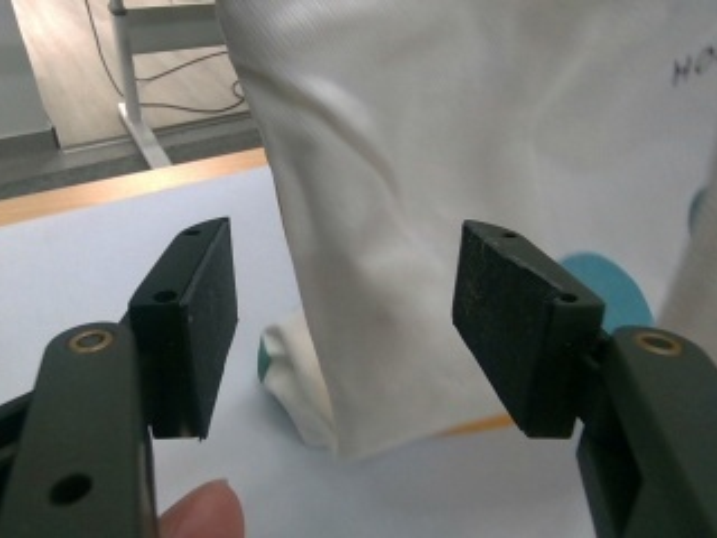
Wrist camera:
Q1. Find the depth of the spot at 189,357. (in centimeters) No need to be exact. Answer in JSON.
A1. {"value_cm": 8}

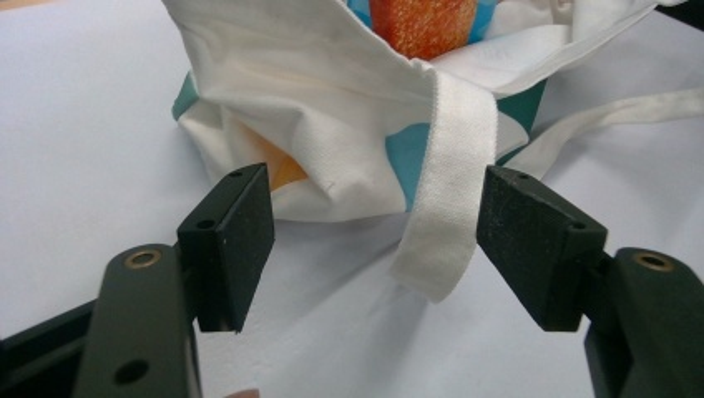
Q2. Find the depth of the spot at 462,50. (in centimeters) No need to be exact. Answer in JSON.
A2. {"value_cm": 24}

